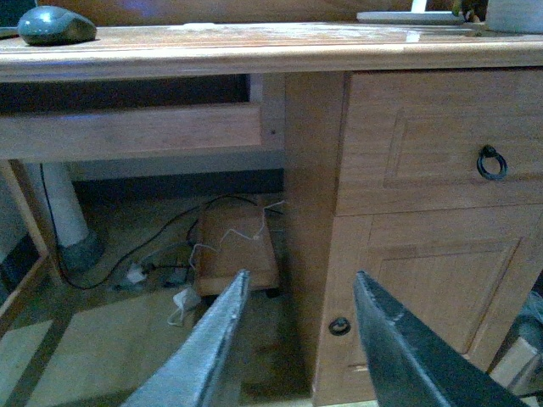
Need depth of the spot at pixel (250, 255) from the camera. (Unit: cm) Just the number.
111.4
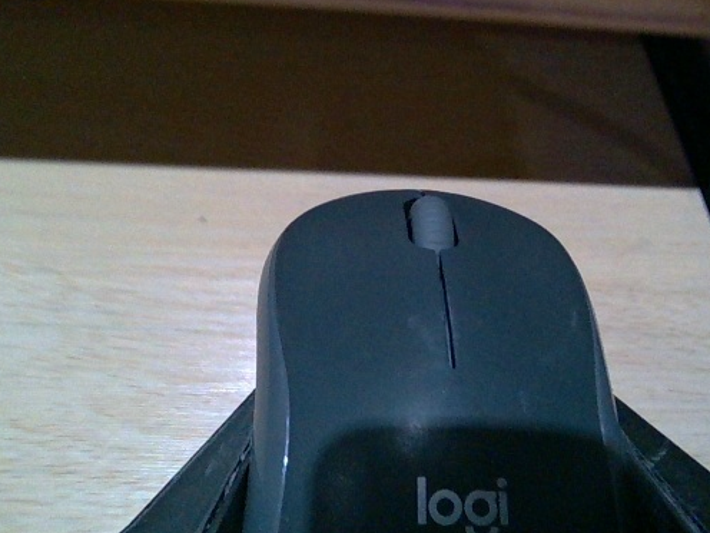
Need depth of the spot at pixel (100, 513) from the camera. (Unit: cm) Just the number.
11.6
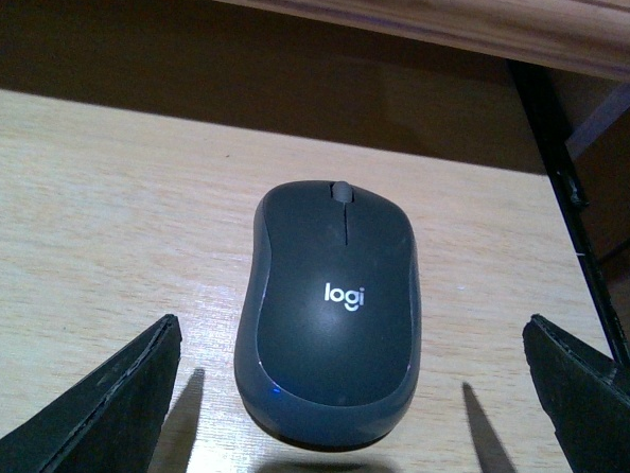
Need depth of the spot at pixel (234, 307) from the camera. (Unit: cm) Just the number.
14.6
